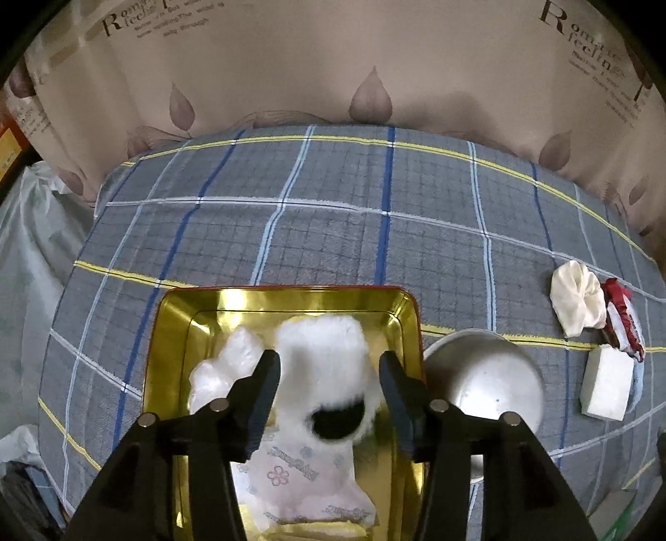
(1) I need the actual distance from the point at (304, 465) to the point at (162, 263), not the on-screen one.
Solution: 0.230 meters
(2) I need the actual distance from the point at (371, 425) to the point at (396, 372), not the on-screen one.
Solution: 0.081 meters
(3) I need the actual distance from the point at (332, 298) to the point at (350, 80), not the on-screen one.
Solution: 0.255 meters
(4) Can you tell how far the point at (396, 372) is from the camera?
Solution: 0.098 meters
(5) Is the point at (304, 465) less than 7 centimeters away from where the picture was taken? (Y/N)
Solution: N
